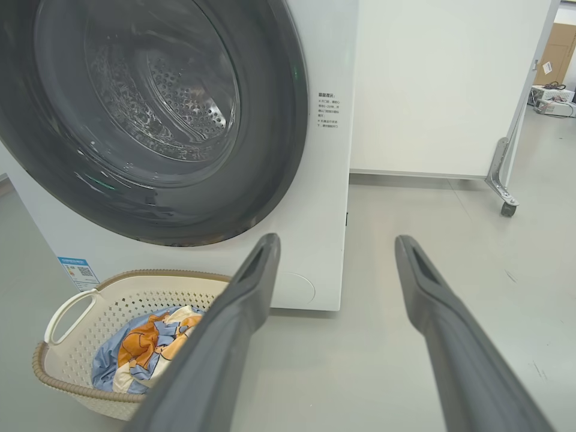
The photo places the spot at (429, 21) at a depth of 0.713 m.
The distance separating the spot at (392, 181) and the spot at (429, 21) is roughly 0.506 m.
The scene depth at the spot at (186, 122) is 0.436 m.
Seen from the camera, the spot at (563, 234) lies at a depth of 0.749 m.
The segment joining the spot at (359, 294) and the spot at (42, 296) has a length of 0.661 m.
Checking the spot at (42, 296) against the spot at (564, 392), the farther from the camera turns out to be the spot at (42, 296).
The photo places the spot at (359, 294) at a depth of 0.619 m.
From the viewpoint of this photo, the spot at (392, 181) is 1.049 m away.
